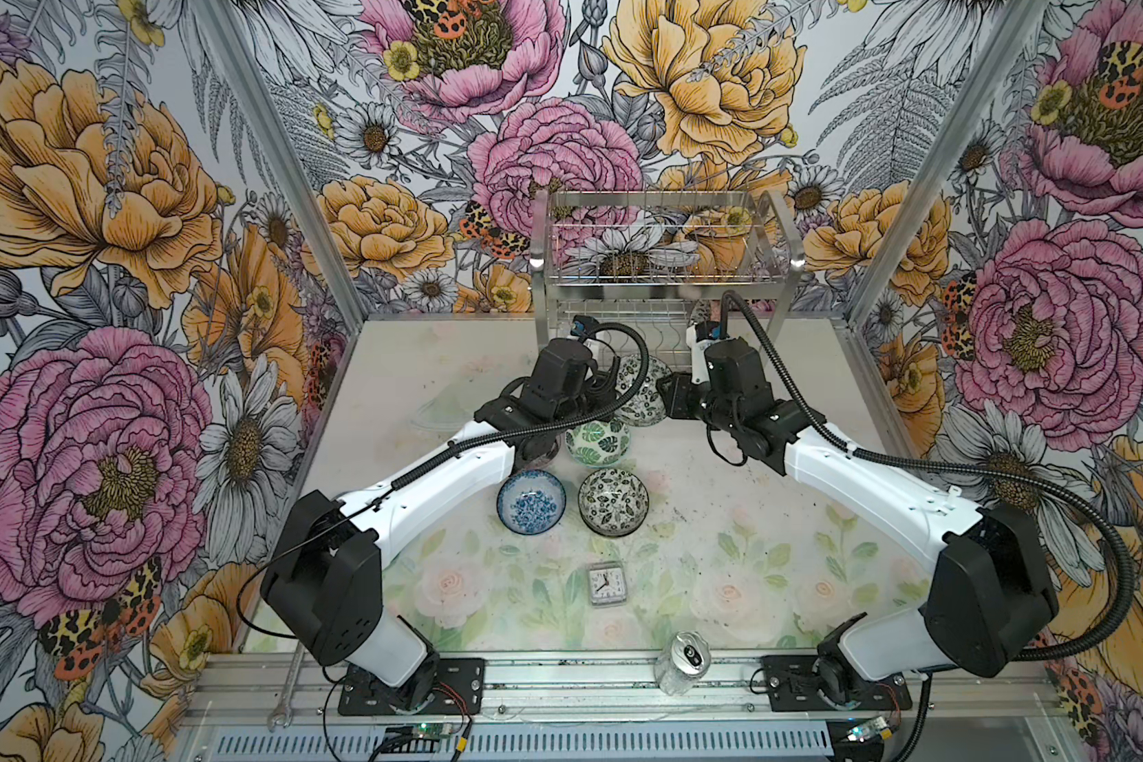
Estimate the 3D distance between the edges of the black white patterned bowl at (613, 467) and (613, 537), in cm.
11.4
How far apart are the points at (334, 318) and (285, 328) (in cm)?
20.0
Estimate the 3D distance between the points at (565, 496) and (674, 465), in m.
0.230
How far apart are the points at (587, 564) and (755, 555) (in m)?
0.285
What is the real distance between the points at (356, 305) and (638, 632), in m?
0.915
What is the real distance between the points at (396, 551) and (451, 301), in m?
0.840
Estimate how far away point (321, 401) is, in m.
1.107
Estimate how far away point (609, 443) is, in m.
1.003
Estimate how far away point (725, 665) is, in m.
0.790
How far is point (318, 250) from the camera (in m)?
1.071
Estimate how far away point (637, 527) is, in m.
0.850
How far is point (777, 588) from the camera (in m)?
0.849
